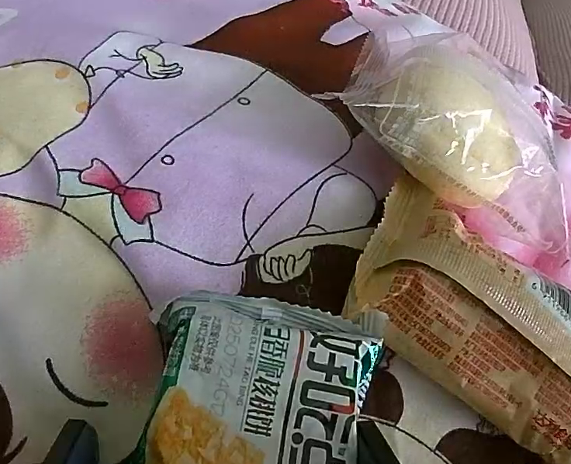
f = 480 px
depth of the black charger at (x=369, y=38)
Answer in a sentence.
I can't spot any black charger.

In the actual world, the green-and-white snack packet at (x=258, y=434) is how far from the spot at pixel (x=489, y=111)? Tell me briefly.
Around 4.7 inches, point to point.

